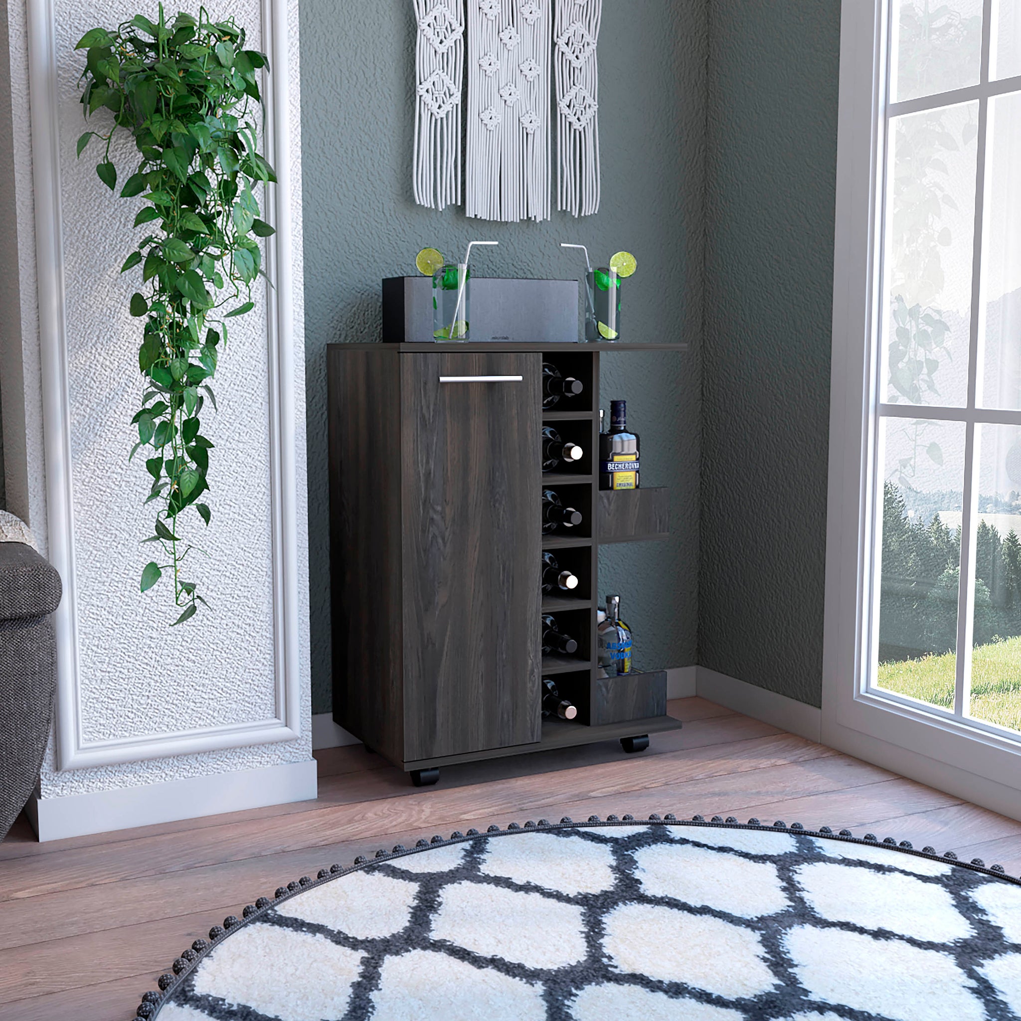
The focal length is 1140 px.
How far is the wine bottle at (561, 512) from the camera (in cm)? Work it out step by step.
Edges: (548, 489), (548, 533)
Real size ≈ 10.7 cm
Size in pixels = 533 − 489 = 44 px
Depth = focal length × real size ÷ size in pixels = 1140 × 10.7 ÷ 44 = 277.2 cm
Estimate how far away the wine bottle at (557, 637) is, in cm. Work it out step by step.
Edges: (546, 614), (546, 652)
Real size ≈ 9.5 cm
Size in pixels = 652 − 614 = 38 px
Depth = focal length × real size ÷ size in pixels = 1140 × 9.5 ÷ 38 = 285.0 cm
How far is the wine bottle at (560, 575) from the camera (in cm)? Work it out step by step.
Edges: (547, 551), (547, 593)
Real size ≈ 10.3 cm
Size in pixels = 593 − 551 = 42 px
Depth = focal length × real size ÷ size in pixels = 1140 × 10.3 ÷ 42 = 279.6 cm
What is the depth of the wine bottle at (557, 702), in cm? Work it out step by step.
Edges: (542, 679), (575, 717)
Real size ≈ 12.5 cm
Size in pixels = √((575 − 542)² + (717 − 679)²) = 50 px
Depth = focal length × real size ÷ size in pixels = 1140 × 12.5 ÷ 50 = 285.0 cm
